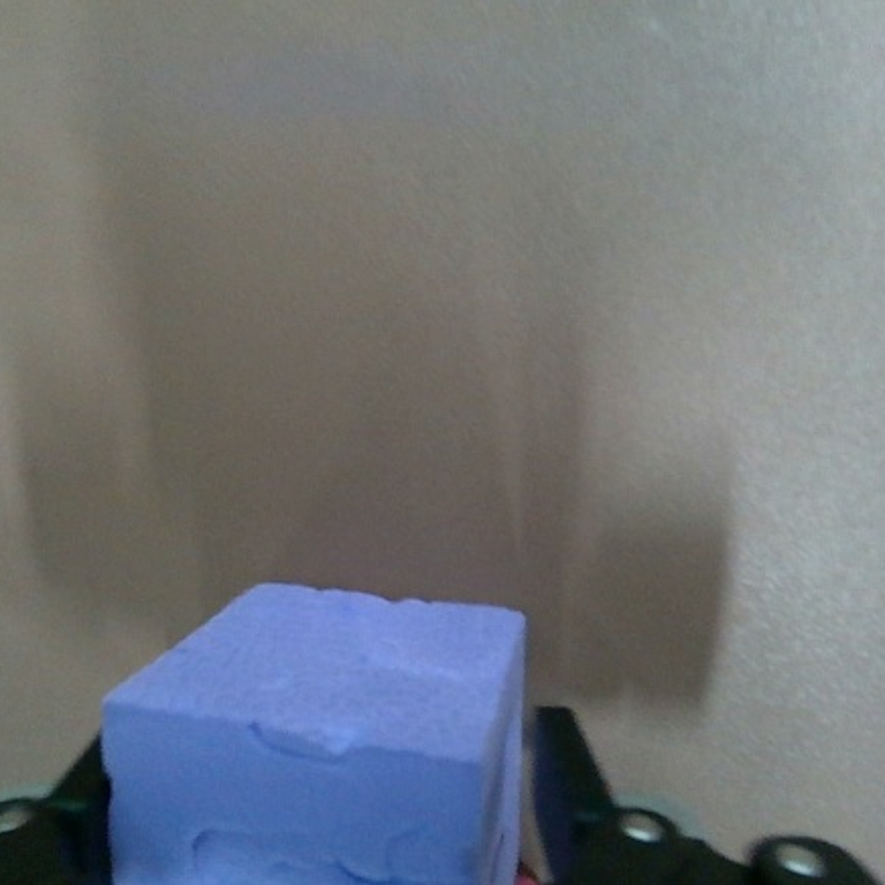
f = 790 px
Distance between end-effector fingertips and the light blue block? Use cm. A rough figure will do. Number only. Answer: 6
